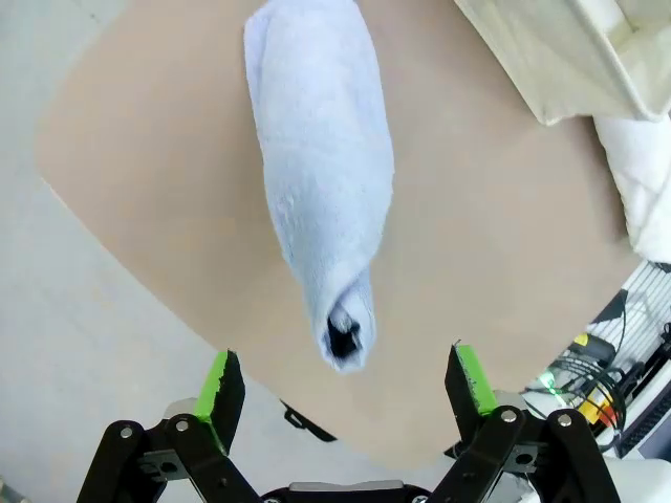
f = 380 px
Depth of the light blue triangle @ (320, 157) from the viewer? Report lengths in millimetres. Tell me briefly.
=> Estimated at 177 mm.
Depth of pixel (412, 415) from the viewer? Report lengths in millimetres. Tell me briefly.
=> Estimated at 417 mm.
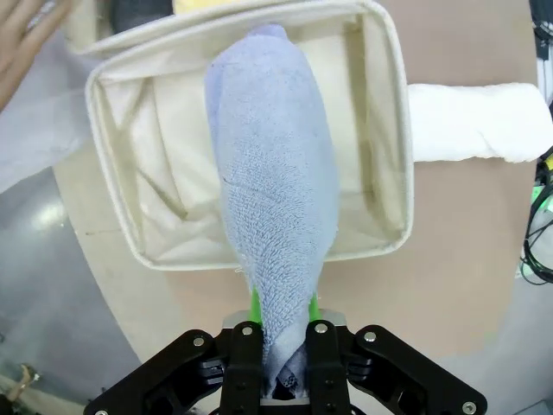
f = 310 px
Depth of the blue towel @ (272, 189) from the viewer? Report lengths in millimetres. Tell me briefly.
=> Estimated at 149 mm.
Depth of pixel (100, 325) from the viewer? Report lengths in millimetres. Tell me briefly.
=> Estimated at 1815 mm.
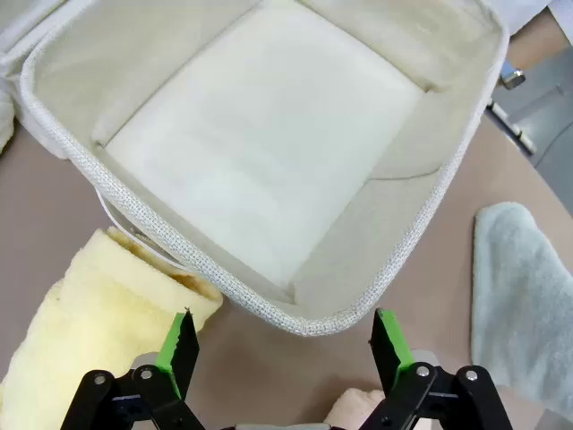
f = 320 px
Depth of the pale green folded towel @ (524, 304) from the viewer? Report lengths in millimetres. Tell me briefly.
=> Estimated at 214 mm.
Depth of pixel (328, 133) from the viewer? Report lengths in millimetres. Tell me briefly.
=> Estimated at 276 mm.
